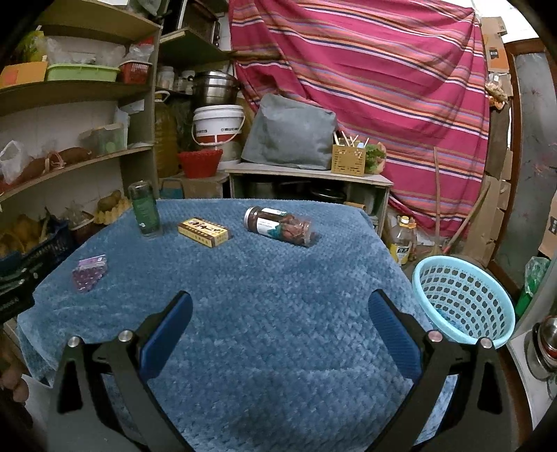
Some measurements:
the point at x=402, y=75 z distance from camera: 35.0 in
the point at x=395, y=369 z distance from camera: 6.5 in
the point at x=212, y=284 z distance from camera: 12.0 in
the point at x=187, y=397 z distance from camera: 5.5 in
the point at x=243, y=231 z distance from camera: 18.6 in
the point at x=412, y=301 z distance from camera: 10.0 in
